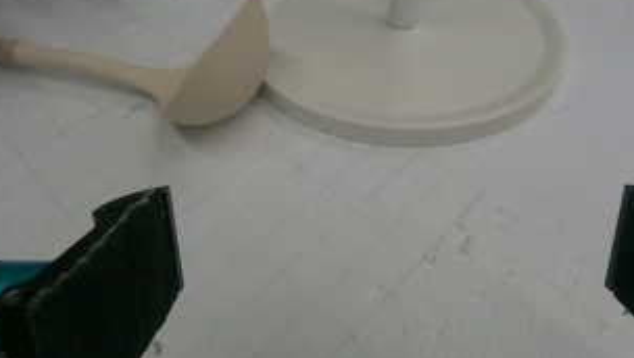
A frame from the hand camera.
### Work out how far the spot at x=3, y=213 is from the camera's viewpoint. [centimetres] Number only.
22.2

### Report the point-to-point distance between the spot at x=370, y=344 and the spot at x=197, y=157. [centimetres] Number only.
13.1

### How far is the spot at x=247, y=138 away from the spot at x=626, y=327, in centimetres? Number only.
19.2

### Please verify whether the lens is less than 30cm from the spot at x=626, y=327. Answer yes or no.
yes

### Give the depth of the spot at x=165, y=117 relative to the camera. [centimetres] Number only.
26.1

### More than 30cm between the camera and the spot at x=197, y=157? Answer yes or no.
no

